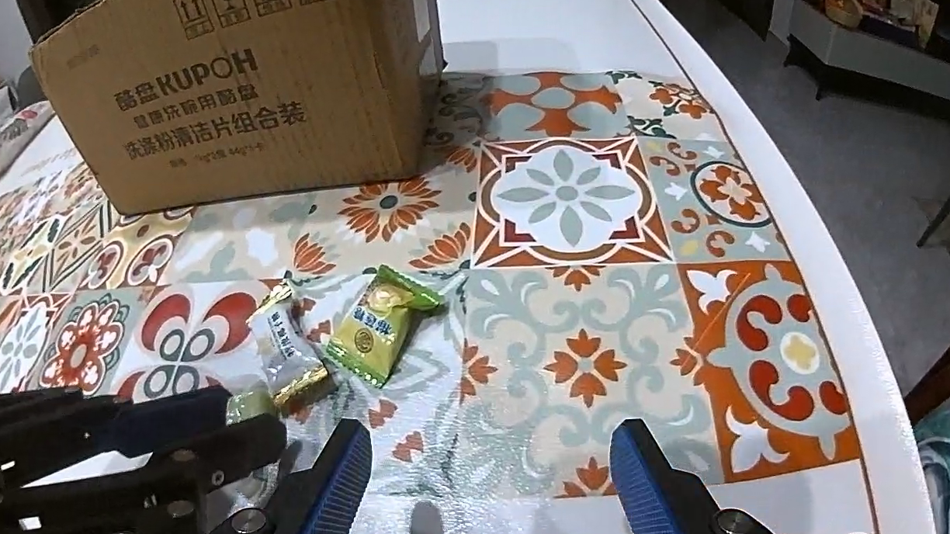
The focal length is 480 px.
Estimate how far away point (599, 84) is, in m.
0.305
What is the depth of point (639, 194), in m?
0.231
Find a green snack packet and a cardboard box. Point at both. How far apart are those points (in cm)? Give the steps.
Green snack packet: at (369, 343), depth ≈ 18.2 cm
Cardboard box: at (274, 55), depth ≈ 18.5 cm
Offset in the image plane ≈ 14.0 cm
Depth offset = 18.5 − 18.2 = 0.3 cm
Distance = √(offset in the image plane² + depth offset²) = √(14.0² + 0.3²) = 14.0 cm
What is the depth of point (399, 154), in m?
0.236
